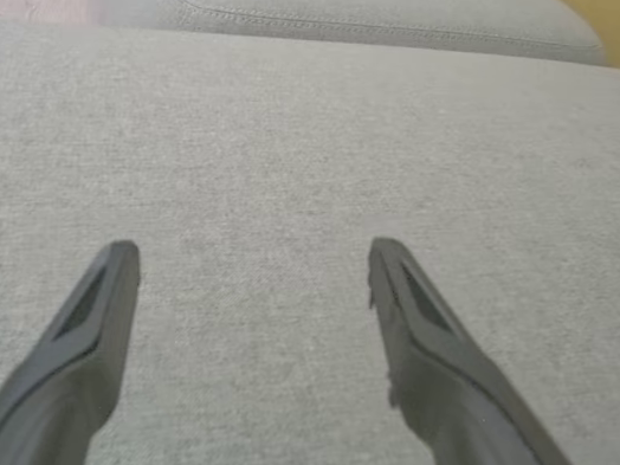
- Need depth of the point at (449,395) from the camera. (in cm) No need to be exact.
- 8cm.
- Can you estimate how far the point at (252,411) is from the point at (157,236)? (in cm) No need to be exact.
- 7cm.
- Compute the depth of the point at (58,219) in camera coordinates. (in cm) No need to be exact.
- 19cm.
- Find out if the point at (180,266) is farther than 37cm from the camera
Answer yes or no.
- No.
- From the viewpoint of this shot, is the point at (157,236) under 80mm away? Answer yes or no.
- No.
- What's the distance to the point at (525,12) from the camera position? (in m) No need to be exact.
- 0.66m.
